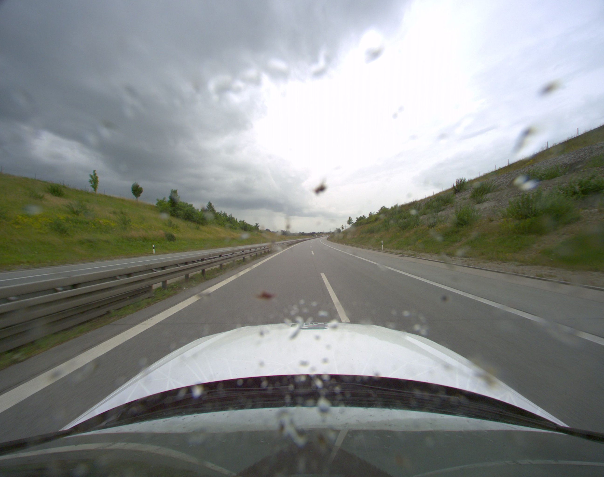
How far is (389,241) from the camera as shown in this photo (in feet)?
98.9

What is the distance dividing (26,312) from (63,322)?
729 millimetres

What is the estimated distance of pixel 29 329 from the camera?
3.43m

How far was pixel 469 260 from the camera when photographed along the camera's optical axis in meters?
12.9

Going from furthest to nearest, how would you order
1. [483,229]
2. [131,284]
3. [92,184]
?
[92,184] → [483,229] → [131,284]

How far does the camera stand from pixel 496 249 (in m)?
12.6

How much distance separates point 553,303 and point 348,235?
73.9 meters

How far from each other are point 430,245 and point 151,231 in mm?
38445

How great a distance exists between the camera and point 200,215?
6420 centimetres

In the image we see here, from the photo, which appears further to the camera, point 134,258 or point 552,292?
point 134,258

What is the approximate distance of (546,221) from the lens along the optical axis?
1218cm

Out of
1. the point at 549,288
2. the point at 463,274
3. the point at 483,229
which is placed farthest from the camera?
the point at 483,229

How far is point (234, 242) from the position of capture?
60.7 metres

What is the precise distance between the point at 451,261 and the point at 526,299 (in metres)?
8.61

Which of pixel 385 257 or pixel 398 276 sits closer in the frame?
pixel 398 276

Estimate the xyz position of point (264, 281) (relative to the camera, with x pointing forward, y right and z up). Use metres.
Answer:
(8.01, -1.50, -1.55)

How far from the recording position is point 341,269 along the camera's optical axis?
35.7 ft

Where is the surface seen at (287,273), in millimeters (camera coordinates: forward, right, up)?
(9942, -819, -1574)

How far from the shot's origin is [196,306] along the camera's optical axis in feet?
16.7

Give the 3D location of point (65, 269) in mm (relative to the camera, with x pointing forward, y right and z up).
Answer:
(13808, -14717, -1948)

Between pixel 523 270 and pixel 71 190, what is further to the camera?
pixel 71 190

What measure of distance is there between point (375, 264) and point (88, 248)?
86.5 ft

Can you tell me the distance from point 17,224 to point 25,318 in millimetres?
26659
